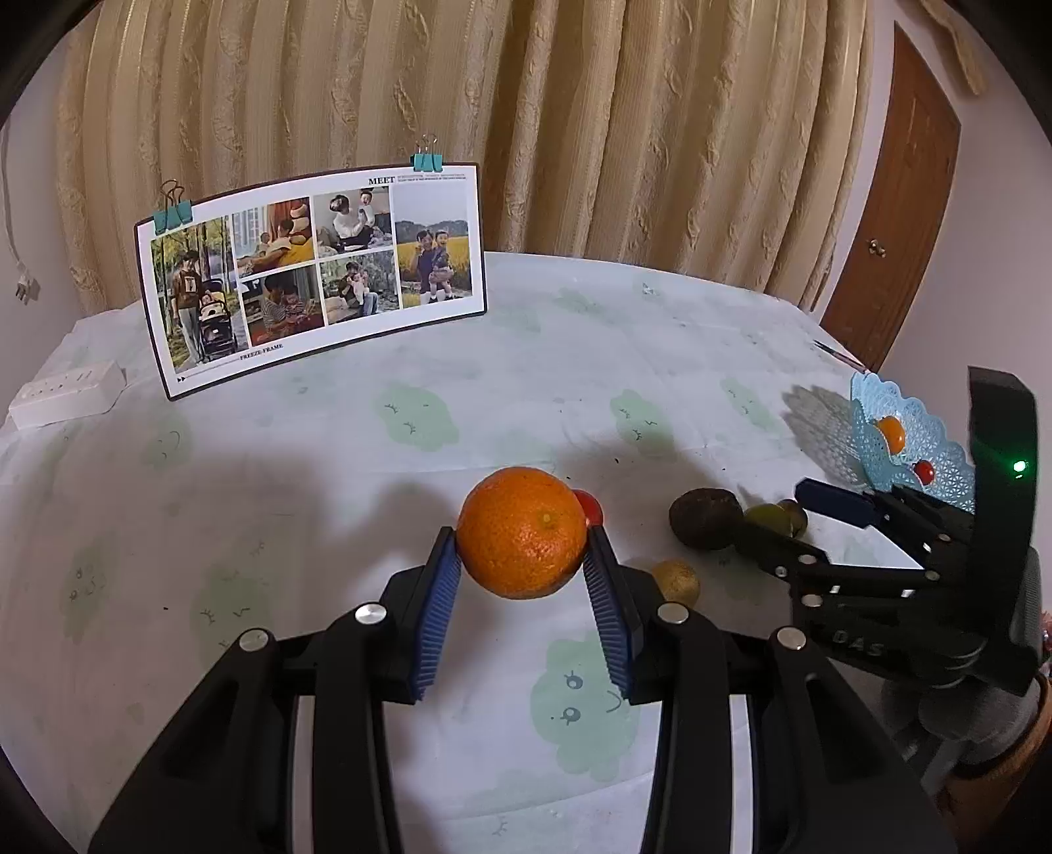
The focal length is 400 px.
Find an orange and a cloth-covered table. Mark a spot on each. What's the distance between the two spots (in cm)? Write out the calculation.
Orange: at (523, 533), depth: about 10.3 cm
Cloth-covered table: at (461, 368), depth: about 29.2 cm
Offset across the image: about 8.6 cm
Depth offset = 29.2 - 10.3 = 18.9 cm
Total distance = sqrt(offset across the image^2 + depth offset^2) = sqrt(8.6^2 + 18.9^2) = 20.8 cm
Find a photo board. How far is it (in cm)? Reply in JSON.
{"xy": [315, 276], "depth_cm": 26.3}
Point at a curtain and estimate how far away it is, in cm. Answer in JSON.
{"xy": [526, 119], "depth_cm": 57.1}
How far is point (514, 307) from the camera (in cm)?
37.6
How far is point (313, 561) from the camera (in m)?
0.164
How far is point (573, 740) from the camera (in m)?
0.122
